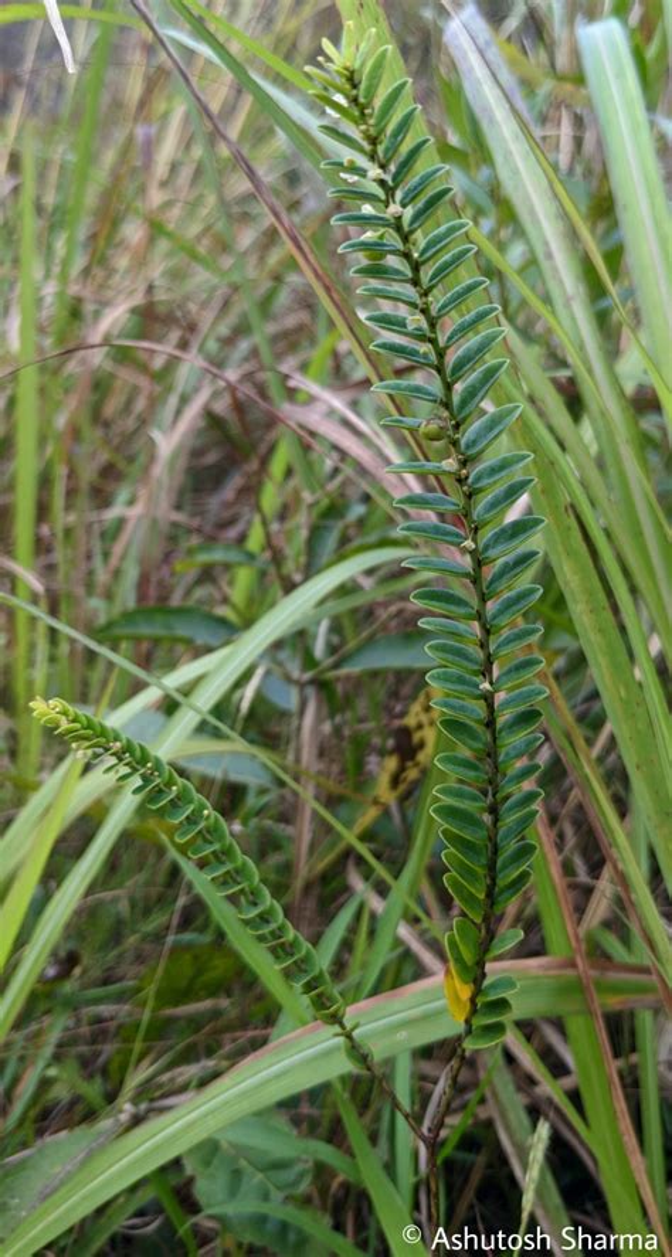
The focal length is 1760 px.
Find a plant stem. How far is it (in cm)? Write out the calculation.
Location: (485, 632)
Edge pixels: (349, 80), (434, 1227)
Apparent size = √((434 − 349)² + (1227 − 80)²) = 1150 px
True size ≈ 21.0 cm
Depth = focal length × true size ÷ apparent size = 1760 × 21.0 ÷ 1150 = 32.1 cm
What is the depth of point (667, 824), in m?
0.41
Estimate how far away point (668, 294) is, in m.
0.43
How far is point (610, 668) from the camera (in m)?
0.41
